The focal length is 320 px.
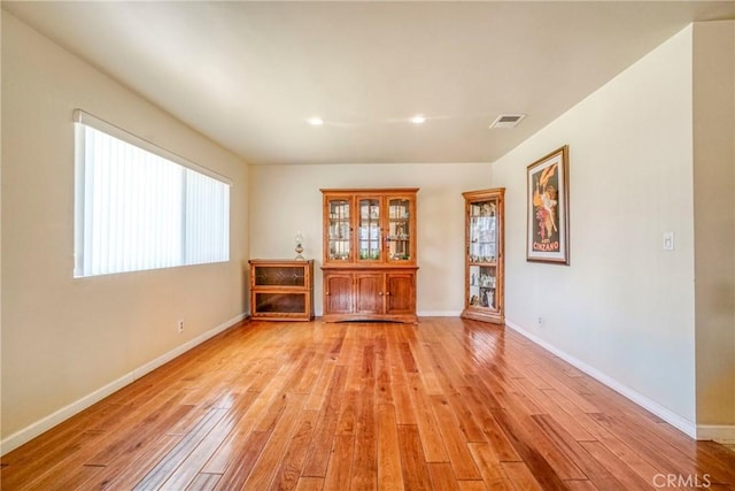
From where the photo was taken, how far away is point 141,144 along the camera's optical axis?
2.72m

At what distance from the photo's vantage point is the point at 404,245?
4.78m

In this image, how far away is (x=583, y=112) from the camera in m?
2.81

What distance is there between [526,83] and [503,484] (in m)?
2.68

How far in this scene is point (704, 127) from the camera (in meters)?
1.88

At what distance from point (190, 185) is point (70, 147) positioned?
141 cm

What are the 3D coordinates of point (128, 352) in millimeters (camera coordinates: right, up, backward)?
(-1952, -871, -2578)

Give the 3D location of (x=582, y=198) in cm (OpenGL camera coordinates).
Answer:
(196, 43, -288)

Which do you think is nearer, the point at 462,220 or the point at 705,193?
the point at 705,193

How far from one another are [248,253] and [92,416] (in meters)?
3.16

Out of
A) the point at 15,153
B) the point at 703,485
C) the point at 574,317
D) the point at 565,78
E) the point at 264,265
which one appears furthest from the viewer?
the point at 264,265

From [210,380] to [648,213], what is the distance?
357 cm

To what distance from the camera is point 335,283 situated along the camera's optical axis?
4.66 m

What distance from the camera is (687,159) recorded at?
6.29 feet

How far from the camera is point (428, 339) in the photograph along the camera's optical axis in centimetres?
381

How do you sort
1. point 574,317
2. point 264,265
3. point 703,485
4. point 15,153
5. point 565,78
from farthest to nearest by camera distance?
point 264,265 → point 574,317 → point 565,78 → point 15,153 → point 703,485

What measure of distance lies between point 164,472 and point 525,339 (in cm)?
365

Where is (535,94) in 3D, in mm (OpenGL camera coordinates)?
(1432, 1281, -2691)

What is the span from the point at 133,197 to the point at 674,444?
4127mm

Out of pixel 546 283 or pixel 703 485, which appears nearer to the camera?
pixel 703 485

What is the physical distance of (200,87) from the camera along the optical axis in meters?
2.56

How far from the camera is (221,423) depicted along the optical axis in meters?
2.02

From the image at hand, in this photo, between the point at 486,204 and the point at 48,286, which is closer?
the point at 48,286
